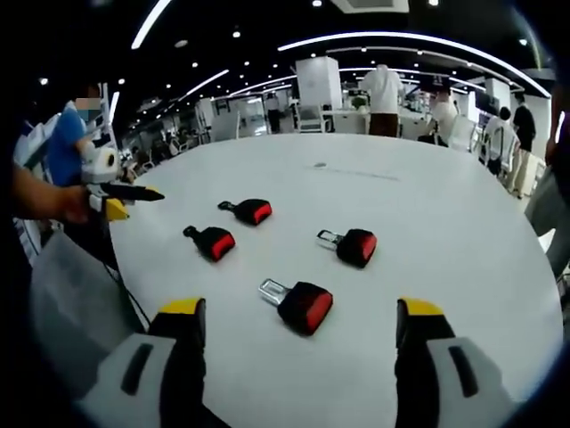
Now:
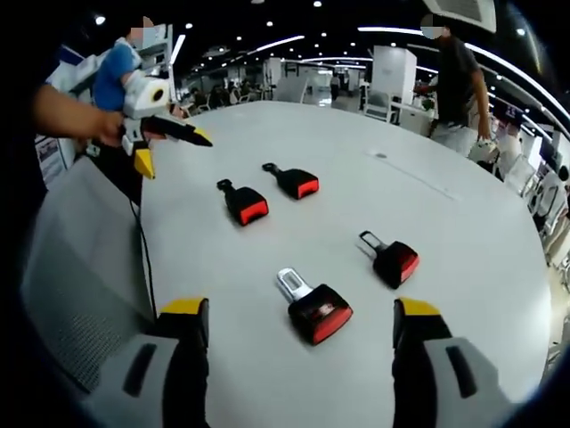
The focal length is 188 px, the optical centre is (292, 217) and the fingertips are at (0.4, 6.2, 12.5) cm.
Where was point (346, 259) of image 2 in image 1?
[313, 258]
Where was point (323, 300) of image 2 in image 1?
[304, 294]
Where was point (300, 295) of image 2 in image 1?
[283, 298]
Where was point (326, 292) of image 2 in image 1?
[304, 287]
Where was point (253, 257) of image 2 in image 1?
[233, 282]
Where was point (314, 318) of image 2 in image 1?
[302, 311]
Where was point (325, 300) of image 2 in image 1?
[306, 294]
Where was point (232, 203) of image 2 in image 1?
[201, 244]
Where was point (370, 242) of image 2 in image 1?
[329, 238]
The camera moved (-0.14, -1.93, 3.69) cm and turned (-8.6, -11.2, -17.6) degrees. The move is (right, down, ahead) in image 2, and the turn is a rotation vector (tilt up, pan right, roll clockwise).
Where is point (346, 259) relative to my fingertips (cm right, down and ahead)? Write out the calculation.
Same point in image 1: (313, 258)
Lens distortion: too large to triangulate
Depth ≈ 23.2 cm
Right of the camera ≈ 7.0 cm
Down from the camera ≈ 5.4 cm
From the fingertips = (right, down, depth) − fingertips = (7.0, 5.4, 23.2) − (0.4, 6.2, 12.5) = (6.6, -0.8, 10.7) cm
Is that point where the fingertips would close? no
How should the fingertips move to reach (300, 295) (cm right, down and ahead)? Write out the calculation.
Same point in image 1: (283, 298)
Lens distortion: small
Without the rotation = (283, 298) rotated by (8.6, 11.2, 17.6) degrees = (300, 266)
Disparity in y = 266 − 295 = -29 px
Pixels from centre = 266 − 217 = 49 px
Depth = (focal length × move down − pixels from centre × move ahead) ÷ disparity = (188 × (-1.93) − 49 × 3.69) ÷ (-29) = (-362.84 − 180.81) ÷ (-29) = -543.65 ÷ (-29) = 18.7 cm
Right of the camera ≈ 0.8 cm
Down from the camera ≈ 8.2 cm
From the fingertips = (right, down, depth) − fingertips = (0.8, 8.2, 18.7) − (0.4, 6.2, 12.5) = (0.4, 2.0, 6.2) cm
Is that point where the fingertips would close? no
